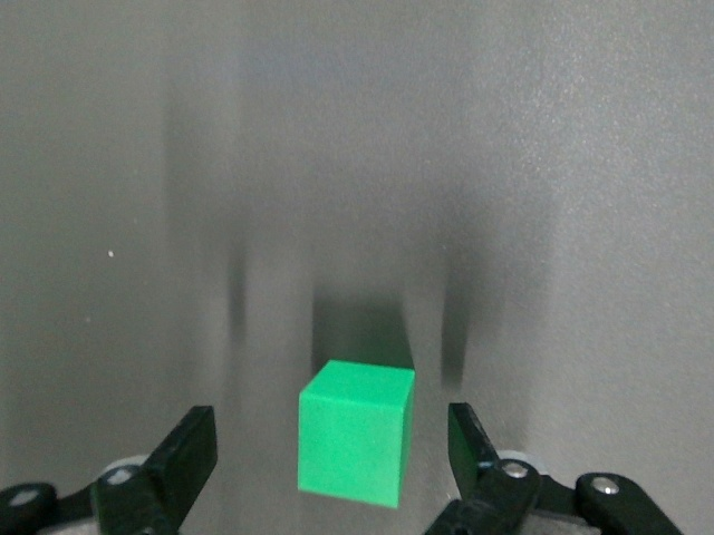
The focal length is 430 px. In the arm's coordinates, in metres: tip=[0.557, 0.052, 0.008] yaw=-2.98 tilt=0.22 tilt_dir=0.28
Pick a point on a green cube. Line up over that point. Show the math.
Green cube: at (354, 431)
Where the gripper would land: (333, 435)
Gap right in the picture ~ 0.013 m
Gap up in the picture ~ 0.014 m
Picture right, in the arm's axes = (cos(yaw), sin(yaw)) = (cos(-2.98), sin(-2.98)) = (-0.987, -0.161)
Picture up, in the arm's axes = (-sin(yaw), cos(yaw)) = (0.161, -0.987)
Move = gap right * picture right + gap up * picture up = 0.013 * (-0.987, -0.161) + 0.014 * (0.161, -0.987) = (-0.011, -0.016) m
New position = tip + move = (0.557, 0.052) + (-0.011, -0.016) = (0.546, 0.036) m
Length of the move = sqrt((-0.011)**2 + (-0.016)**2) = 0.019 m
Lined up before the move (within 0.02 m)? 0.019 < 0.02, so yes
